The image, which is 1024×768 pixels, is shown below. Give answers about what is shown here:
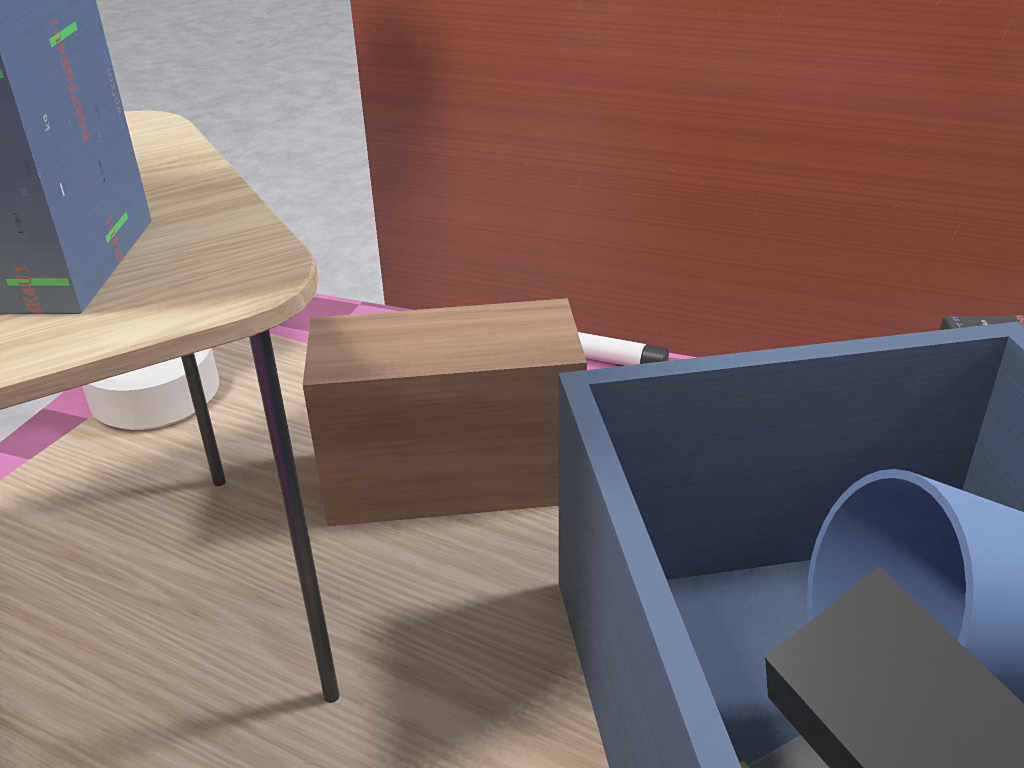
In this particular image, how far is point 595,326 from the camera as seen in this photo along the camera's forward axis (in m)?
0.977

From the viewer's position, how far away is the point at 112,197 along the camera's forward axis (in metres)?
0.311

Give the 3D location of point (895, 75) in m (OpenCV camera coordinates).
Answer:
(0.292, -0.235, 0.757)

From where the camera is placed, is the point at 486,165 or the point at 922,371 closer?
the point at 922,371

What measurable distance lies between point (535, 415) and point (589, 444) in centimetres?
11.9

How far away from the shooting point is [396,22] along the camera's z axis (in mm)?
875

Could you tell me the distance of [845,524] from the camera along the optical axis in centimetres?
36.5

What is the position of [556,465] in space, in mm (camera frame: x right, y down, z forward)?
(22, 41, 500)

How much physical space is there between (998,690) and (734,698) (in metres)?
0.161

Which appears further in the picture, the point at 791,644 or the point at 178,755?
the point at 178,755

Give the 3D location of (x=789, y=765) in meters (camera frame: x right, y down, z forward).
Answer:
(0.095, 0.131, 0.341)

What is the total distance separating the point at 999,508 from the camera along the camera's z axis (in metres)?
0.328

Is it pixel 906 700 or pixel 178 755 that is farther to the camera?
pixel 178 755

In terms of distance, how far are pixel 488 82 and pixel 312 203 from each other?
167.6 cm

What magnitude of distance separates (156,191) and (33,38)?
0.337ft

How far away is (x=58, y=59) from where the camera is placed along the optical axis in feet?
0.911

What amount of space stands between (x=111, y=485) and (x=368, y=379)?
0.588 ft

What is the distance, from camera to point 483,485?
1.648 ft

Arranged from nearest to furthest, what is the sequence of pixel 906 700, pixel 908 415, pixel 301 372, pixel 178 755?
pixel 906 700 < pixel 178 755 < pixel 908 415 < pixel 301 372

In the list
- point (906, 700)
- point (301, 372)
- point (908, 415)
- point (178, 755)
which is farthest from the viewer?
point (301, 372)

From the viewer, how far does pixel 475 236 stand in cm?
96.8

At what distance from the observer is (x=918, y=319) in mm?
857

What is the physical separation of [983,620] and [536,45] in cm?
66.3
